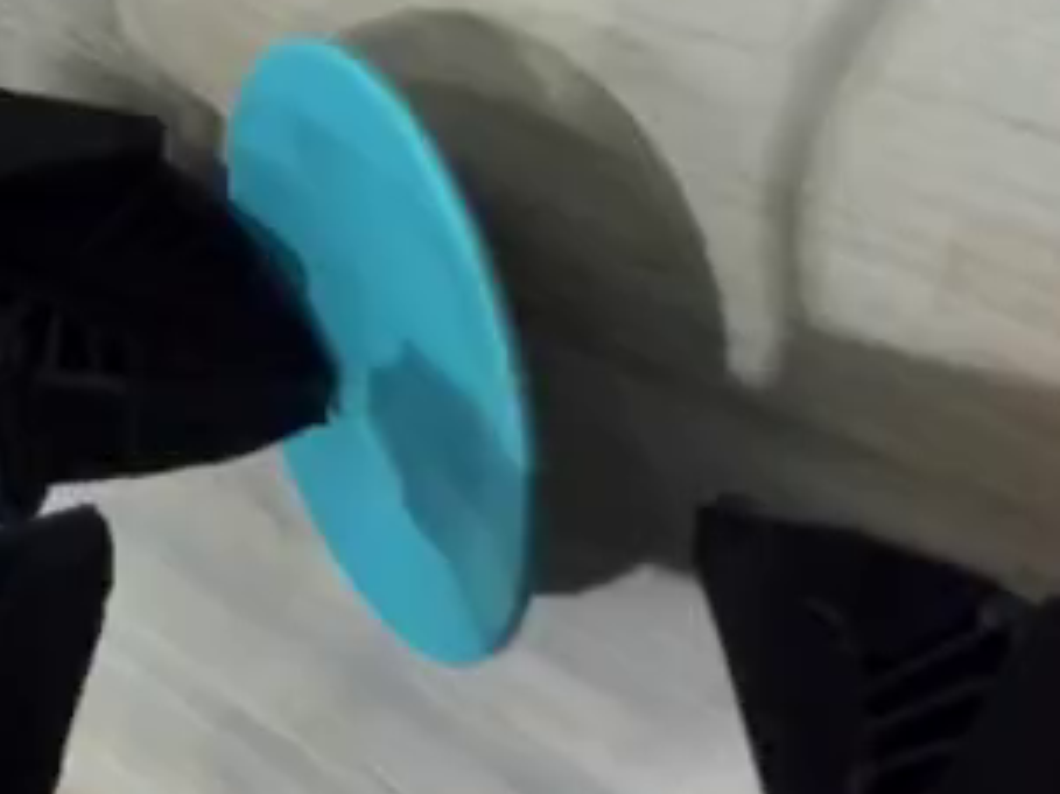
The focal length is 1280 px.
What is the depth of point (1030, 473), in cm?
18.5
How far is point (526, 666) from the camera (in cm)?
27.0
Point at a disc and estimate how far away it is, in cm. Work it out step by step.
Pixel: (383, 344)
Edge pixels: (323, 41), (458, 663)
Size in pixels = sqrt((458 - 323)^2 + (663 - 41)^2) = 636 px
Physical size ≈ 10.9 cm
Depth = focal length * physical size / size in pixels = 1280 * 10.9 / 636 = 21.9 cm
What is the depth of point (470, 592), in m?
0.218
